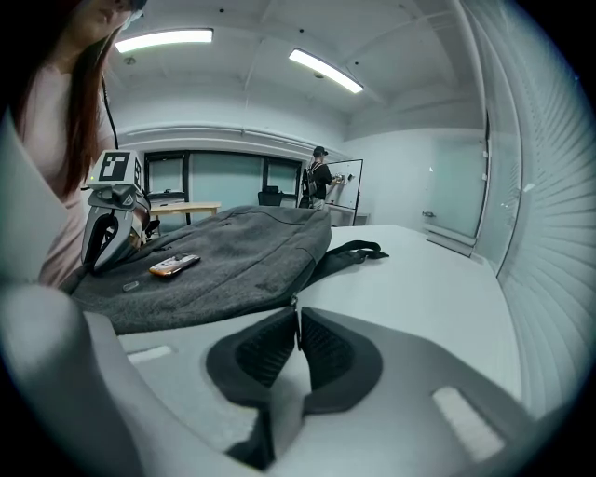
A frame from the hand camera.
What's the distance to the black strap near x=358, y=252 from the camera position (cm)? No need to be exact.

about 29 cm

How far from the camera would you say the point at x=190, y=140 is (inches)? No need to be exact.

about 76 in

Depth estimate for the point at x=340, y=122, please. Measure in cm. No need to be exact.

about 318 cm

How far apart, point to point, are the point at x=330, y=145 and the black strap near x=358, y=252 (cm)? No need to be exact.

about 398 cm

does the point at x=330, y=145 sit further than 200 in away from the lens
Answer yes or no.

no

